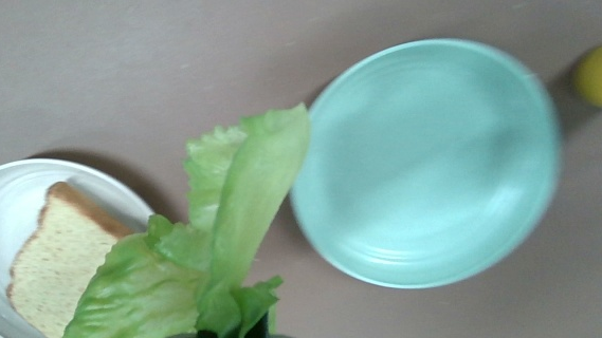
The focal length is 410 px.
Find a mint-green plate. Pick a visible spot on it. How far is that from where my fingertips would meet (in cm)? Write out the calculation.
Where the fingertips would meet: at (240, 319), depth ≈ 16.4 cm
Mint-green plate: at (427, 176), depth ≈ 33.0 cm
Ahead = object depth - fingertip depth = 33.0 - 16.4 = 16.6 cm
Right of the fingertips ≈ 14.1 cm
Down from the fingertips ≈ -5.5 cm
Distance = √(ahead² + right² + down²) = √(16.6² + 14.1² + (-5.5)²) = 22.5 cm
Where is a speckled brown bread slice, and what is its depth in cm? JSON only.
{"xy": [56, 263], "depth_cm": 33.9}
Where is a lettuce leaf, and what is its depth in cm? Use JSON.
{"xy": [169, 280], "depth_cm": 15.3}
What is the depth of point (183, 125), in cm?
32.9
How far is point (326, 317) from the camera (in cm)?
38.2
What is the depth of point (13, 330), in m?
0.369
